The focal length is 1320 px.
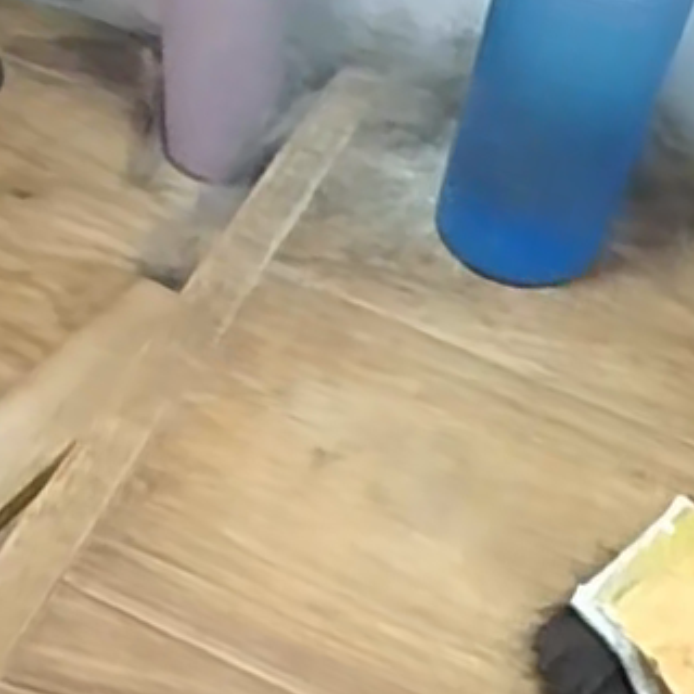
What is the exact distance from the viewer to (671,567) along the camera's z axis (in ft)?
1.690

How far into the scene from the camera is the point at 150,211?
70.3cm

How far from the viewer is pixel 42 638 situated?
1.621ft

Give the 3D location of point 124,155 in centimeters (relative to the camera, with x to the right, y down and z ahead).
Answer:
(-12.1, -10.5, 71.6)

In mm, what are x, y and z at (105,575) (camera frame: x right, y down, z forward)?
(-95, 90, 513)

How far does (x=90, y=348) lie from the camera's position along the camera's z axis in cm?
60.9

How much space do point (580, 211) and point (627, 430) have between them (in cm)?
10.2

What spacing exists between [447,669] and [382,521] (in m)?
0.070

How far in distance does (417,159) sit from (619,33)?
154mm

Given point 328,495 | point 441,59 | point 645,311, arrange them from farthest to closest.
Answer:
point 441,59
point 645,311
point 328,495

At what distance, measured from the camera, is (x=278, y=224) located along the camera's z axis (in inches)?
25.30

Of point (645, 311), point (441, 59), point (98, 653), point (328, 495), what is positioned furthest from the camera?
point (441, 59)

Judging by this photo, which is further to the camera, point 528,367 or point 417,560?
point 528,367

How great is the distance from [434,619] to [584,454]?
10.7 centimetres

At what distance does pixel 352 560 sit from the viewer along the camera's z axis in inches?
21.02

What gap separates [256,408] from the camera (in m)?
0.579

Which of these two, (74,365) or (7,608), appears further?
(74,365)

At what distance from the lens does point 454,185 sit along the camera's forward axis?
62.1cm

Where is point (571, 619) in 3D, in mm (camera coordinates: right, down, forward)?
(85, 104, 505)

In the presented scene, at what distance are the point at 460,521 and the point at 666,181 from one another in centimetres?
23.0

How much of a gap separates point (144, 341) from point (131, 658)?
0.156 meters

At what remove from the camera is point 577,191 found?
1.967 feet

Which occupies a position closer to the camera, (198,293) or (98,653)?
(98,653)
